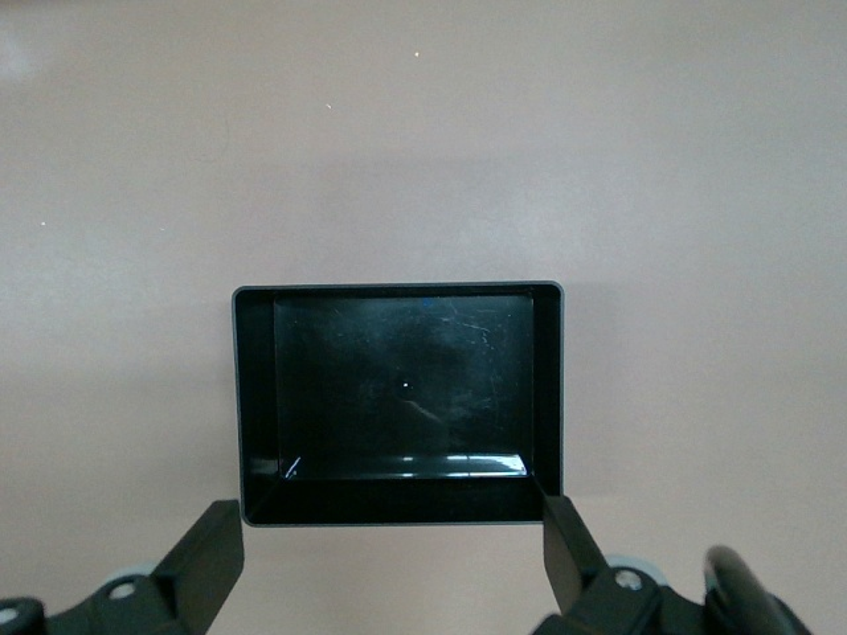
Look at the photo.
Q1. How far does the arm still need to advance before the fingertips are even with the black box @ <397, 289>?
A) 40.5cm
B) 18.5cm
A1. A

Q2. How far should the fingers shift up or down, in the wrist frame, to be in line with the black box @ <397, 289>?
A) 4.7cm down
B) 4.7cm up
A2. B

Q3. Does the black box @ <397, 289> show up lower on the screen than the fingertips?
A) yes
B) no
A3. B

